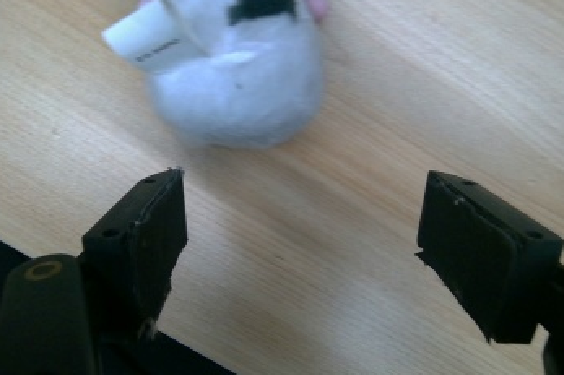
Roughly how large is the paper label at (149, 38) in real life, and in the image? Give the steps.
Physical span ~ 1.4 cm
Edge pixels: (133, 13), (168, 68)
Span in pixels = sqrt((168 - 133)**2 + (68 - 13)**2) = 65 px
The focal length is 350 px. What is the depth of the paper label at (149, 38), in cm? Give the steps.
Depth = focal length * physical span / span in pixels = 350 * 1.4 / 65 = 7.5 cm
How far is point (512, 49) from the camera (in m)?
0.13
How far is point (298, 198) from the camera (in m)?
0.14
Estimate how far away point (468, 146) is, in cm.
13.7
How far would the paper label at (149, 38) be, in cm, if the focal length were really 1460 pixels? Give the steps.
Depth = focal length * physical span / span in pixels = 1460 * 1.4 / 65 = 31.4 cm
